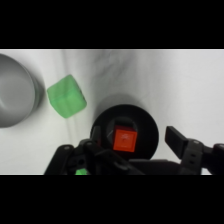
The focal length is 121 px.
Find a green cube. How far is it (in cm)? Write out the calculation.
Location: (66, 95)
Opposite edges: (57, 82), (75, 112)
Apparent span = √((75 − 57)² + (112 − 82)²) = 35 px
Actual span ≈ 9.5 cm
Depth = focal length × actual span / apparent span = 121 × 9.5 / 35 = 32.8 cm
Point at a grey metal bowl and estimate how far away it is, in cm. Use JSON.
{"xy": [17, 90], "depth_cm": 34.1}
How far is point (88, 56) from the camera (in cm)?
33.5
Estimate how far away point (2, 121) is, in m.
0.316
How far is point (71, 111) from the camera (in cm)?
33.1
